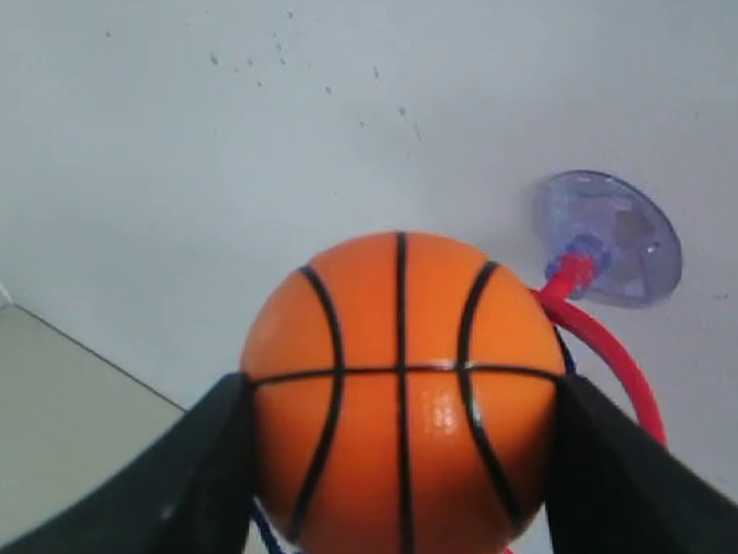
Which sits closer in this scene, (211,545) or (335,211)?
(211,545)

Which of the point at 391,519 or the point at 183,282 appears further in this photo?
the point at 183,282

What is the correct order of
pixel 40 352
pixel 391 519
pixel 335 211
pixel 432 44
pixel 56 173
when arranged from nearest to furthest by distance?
pixel 391 519 < pixel 432 44 < pixel 335 211 < pixel 56 173 < pixel 40 352

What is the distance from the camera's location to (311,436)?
0.104 meters

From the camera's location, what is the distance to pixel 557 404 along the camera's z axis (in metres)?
0.109

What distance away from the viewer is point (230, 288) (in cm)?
37.3

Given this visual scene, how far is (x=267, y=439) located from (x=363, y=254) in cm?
3.1

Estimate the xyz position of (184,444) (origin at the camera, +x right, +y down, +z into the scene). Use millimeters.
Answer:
(-23, 21, 93)

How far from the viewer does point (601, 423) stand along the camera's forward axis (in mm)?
98

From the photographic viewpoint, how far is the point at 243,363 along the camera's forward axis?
0.388 ft

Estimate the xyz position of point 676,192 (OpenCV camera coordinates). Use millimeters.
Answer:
(70, -19, 161)

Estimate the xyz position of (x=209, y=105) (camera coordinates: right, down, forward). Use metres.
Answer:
(-0.062, -0.067, 0.284)

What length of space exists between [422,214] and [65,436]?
19.02 inches

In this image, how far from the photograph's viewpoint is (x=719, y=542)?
0.236 ft

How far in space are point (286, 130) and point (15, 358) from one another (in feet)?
2.004

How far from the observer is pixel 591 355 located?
20.8 cm

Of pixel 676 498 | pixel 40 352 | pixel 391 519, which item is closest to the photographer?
pixel 676 498

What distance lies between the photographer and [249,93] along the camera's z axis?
0.852 feet

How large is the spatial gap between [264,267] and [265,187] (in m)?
0.053

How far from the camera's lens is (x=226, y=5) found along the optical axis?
0.784 feet

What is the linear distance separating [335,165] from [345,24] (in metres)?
0.055

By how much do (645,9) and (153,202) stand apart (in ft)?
0.955
